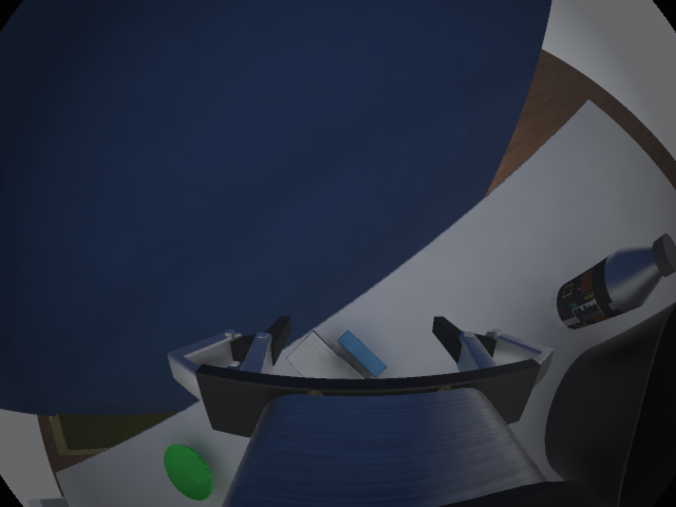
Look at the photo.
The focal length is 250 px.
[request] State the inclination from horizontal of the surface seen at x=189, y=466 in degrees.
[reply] 1
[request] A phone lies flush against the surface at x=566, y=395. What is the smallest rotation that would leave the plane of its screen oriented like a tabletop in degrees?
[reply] 81
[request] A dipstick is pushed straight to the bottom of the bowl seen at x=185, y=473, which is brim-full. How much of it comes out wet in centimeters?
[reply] 2.0
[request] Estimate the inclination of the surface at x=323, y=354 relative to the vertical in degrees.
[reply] 90
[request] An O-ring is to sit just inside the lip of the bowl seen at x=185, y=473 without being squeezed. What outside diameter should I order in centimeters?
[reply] 7.8
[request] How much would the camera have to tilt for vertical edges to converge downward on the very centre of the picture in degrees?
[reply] 26
